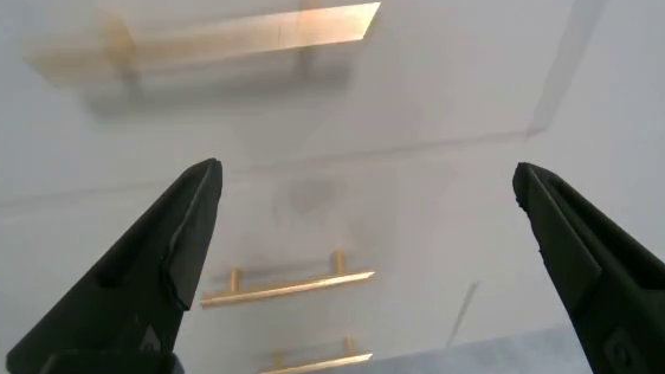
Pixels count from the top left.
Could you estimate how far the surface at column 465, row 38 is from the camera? In this image, the depth of the surface at column 465, row 38 is roughly 0.200 meters.
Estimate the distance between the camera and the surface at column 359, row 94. In camera coordinates, the surface at column 359, row 94 has a depth of 0.213 meters.
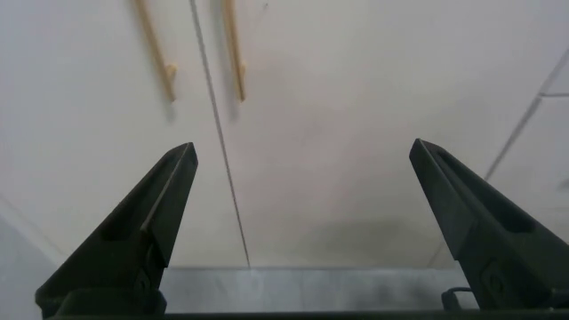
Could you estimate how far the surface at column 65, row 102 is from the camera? In this image, the depth of the surface at column 65, row 102 is roughly 0.323 meters.
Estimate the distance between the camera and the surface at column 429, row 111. In camera coordinates, the surface at column 429, row 111 has a depth of 0.345 meters.
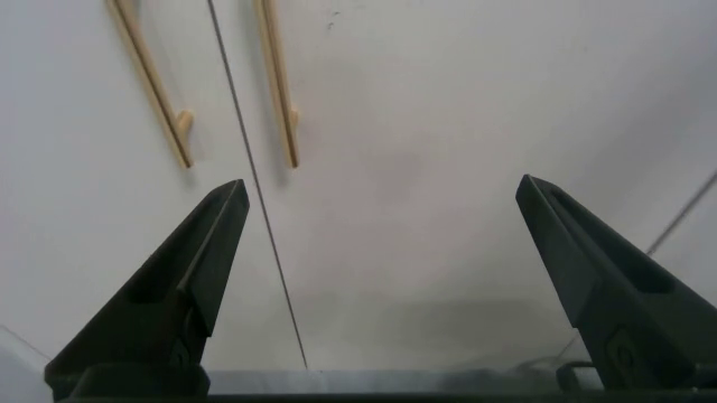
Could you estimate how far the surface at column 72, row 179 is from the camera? In this image, the depth of the surface at column 72, row 179 is roughly 0.286 meters.
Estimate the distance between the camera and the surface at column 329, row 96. In camera coordinates, the surface at column 329, row 96 has a depth of 0.246 meters.
